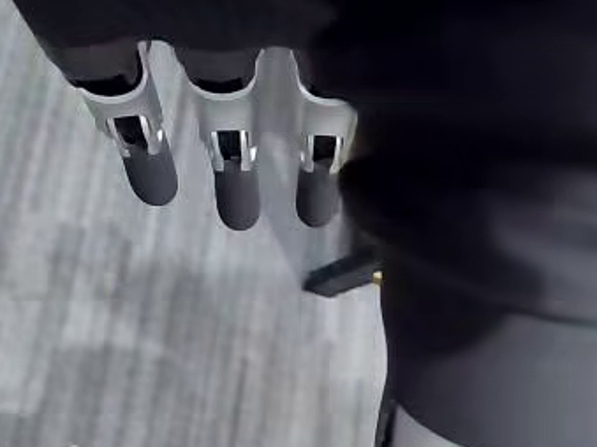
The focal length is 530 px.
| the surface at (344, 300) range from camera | 0.771 m |
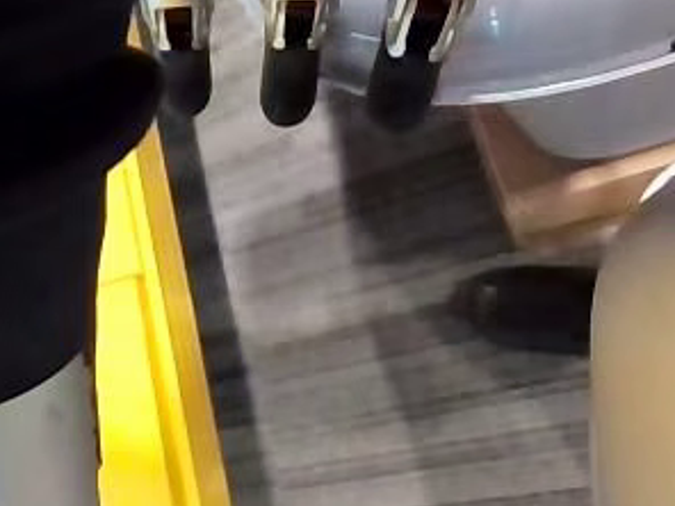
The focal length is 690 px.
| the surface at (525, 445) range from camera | 0.611 m |
